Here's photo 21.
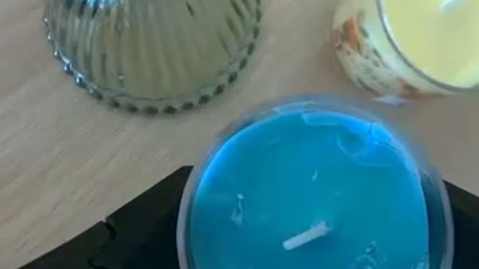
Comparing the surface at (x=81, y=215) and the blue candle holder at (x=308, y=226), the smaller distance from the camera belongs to the blue candle holder at (x=308, y=226).
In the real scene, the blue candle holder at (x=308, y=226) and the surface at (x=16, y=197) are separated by 10.0cm, point to point.
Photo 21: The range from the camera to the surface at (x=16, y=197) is 14.0cm.
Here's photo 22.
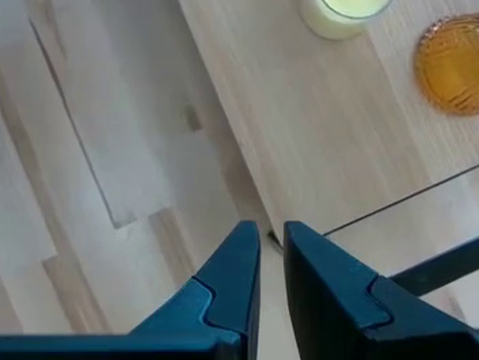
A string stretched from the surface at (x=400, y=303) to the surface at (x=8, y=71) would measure 33.1cm.
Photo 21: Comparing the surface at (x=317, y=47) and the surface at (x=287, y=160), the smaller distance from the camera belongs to the surface at (x=287, y=160).
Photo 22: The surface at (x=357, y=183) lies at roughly 29.1cm from the camera.
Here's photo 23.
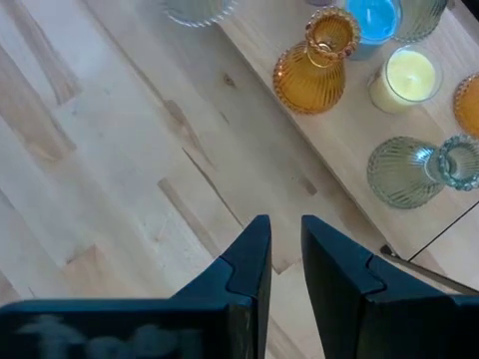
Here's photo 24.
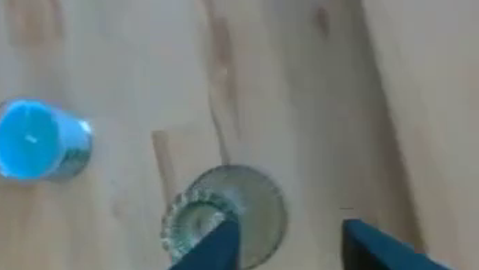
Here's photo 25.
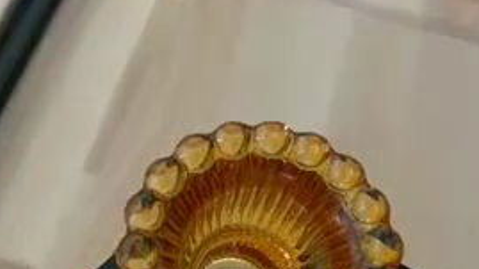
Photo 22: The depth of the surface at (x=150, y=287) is 32.4cm.
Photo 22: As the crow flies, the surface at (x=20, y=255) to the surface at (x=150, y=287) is 9.5cm.
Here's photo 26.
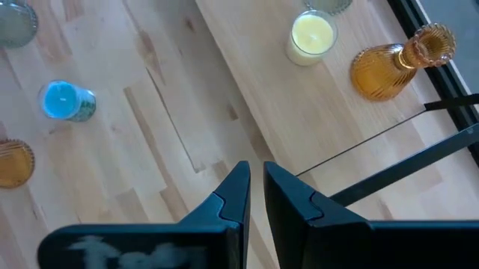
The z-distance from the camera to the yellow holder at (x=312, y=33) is 26.8cm.
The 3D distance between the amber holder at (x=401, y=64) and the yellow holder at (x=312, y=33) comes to 9.5cm.
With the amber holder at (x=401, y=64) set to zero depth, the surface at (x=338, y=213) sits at -18.2cm.
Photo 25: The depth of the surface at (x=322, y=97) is 27.7cm.
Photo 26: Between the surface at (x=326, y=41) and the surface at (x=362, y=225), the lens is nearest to the surface at (x=362, y=225).
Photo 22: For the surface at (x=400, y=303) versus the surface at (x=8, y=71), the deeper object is the surface at (x=8, y=71).
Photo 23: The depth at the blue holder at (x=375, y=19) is 27.1cm.
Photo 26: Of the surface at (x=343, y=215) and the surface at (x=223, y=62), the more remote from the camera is the surface at (x=223, y=62).
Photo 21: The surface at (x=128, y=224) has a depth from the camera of 7.5cm.
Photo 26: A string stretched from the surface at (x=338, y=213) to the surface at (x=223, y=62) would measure 31.5cm.
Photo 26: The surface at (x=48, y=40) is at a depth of 35.3cm.
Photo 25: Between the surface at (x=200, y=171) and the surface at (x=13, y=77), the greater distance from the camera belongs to the surface at (x=13, y=77).
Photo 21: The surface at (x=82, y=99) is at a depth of 14.3cm.
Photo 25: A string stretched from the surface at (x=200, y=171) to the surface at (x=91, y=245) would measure 20.2cm.
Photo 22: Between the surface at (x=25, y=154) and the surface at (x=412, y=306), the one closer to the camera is the surface at (x=412, y=306).
